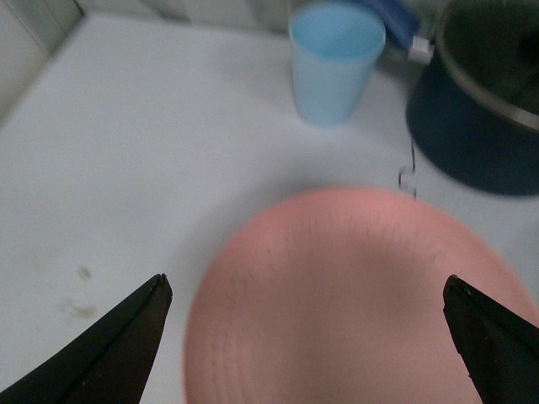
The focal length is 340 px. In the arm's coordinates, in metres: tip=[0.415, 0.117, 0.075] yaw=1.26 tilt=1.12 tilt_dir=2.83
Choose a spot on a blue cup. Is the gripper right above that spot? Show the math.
Blue cup: at (338, 38)
Spot straight below the gripper: (280, 361)
Error right in the image ≈ 0.051 m
Error up in the image ≈ 0.252 m
Image right, in the arm's axes = (cos(yaw), sin(yaw)) = (cos(1.26), sin(1.26)) = (0.306, 0.952)
Image up, in the arm's axes = (-sin(yaw), cos(yaw)) = (-0.952, 0.306)
Move = error right · image right + error up · image up = 0.051 · (0.306, 0.952) + 0.252 · (-0.952, 0.306) = (-0.224, 0.126) m
Target = tip + move = (0.415, 0.117) + (-0.224, 0.126) = (0.191, 0.243) m
Length of the move = √((-0.224)² + 0.126²) = 0.257 m
Lined up (within 0.02 m)? 0.257 ≥ 0.02, so no
